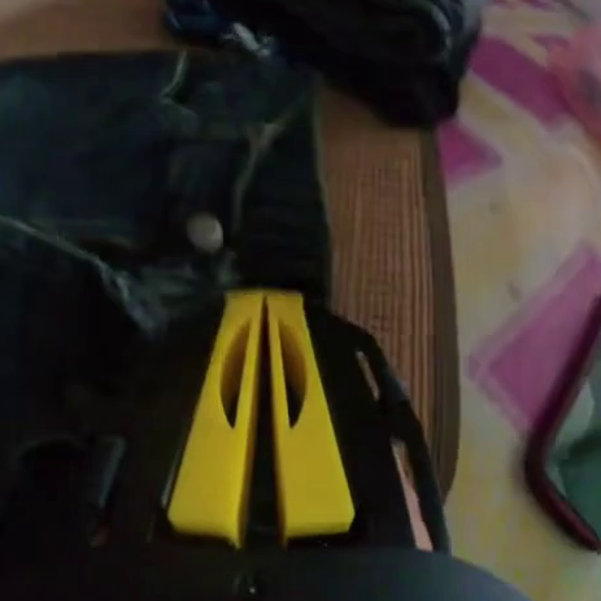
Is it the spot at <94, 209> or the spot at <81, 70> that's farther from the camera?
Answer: It's the spot at <81, 70>.
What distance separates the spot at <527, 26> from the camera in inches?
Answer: The depth is 20.1 inches.
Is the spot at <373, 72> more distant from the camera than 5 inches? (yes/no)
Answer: yes
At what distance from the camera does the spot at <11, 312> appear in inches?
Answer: Approximately 6.8 inches.
